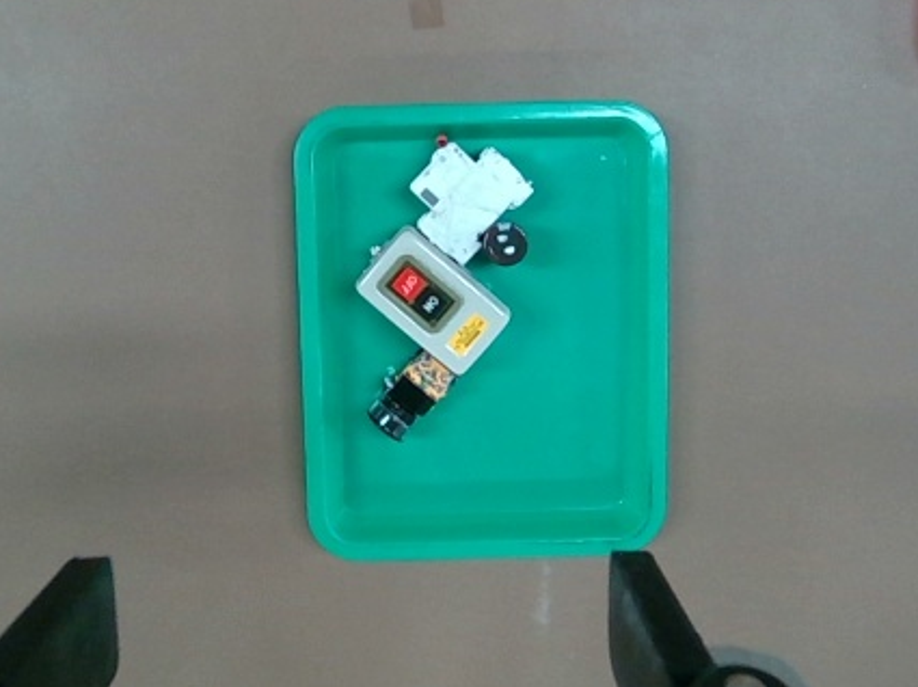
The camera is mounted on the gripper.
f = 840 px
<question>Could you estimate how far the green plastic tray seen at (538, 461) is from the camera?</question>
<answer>63.4 cm</answer>
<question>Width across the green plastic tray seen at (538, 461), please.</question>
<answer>26.1 cm</answer>
